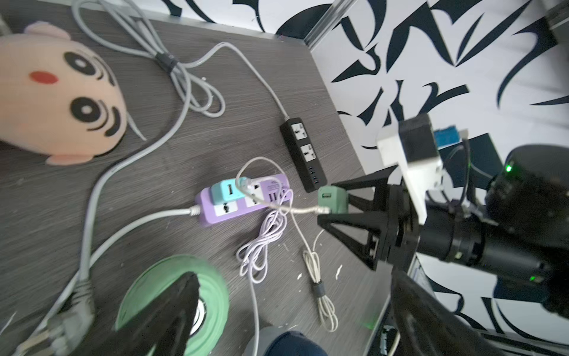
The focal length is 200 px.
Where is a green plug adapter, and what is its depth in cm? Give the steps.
Location: (332, 198)
Opposite edges: (333, 185), (333, 213)
Size in the image = 213 - 185 = 28 px
Real size ≈ 3.1 cm
Depth = focal length · real size / size in the image = 200 · 3.1 / 28 = 22.1 cm
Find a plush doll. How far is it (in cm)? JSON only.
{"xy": [59, 92], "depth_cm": 17.2}
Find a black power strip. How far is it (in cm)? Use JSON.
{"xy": [305, 154], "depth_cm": 43.9}
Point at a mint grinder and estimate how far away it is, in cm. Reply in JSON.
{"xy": [216, 298], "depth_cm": 17.9}
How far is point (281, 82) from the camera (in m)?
0.511
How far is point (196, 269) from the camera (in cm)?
17.8
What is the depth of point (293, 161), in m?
0.449
